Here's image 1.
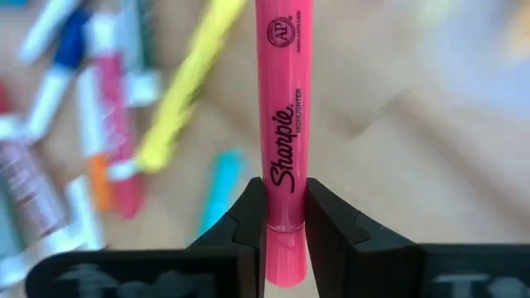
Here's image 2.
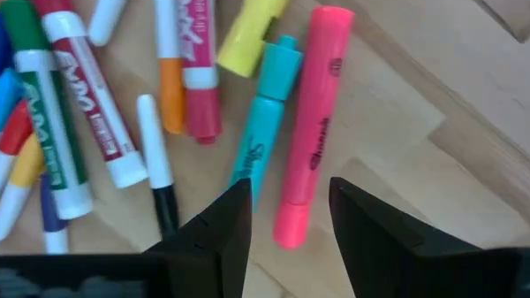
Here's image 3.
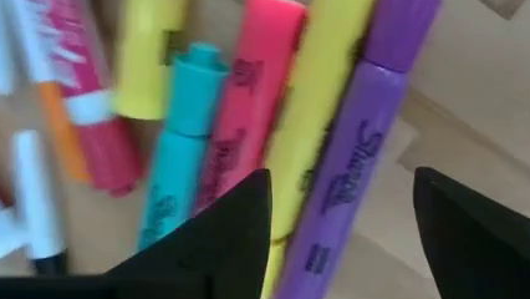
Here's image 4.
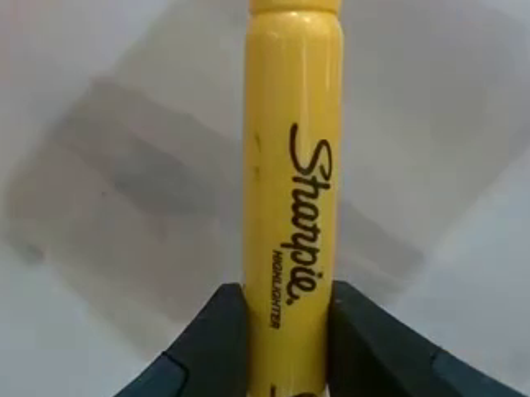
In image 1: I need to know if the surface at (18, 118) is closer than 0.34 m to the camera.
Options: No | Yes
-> Yes
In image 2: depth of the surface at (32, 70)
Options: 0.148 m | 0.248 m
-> 0.148 m
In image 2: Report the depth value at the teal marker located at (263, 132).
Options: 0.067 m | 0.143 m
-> 0.143 m
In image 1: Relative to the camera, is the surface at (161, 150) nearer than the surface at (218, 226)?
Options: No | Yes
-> No
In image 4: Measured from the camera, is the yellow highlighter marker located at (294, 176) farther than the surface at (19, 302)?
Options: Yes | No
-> No
